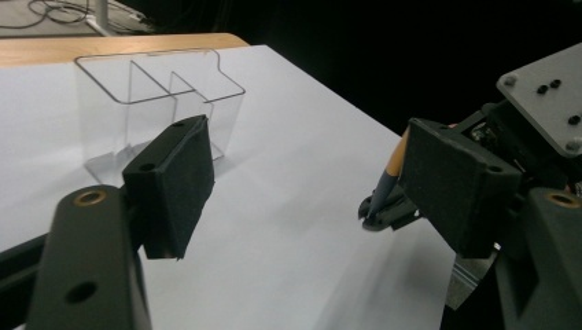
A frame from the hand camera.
[request] camera to the spot at pixel (369, 245) distance pls
[reply] 325 millimeters.
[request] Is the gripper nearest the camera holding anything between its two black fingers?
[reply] No, nothing
[request] Tell me which of the spot at pixel (389, 180) and the spot at pixel (516, 94) sits nearer to the lens.
[reply] The spot at pixel (516, 94).
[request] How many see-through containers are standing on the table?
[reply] There is one see-through container on the table.
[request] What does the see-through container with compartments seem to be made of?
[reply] Clear plastic
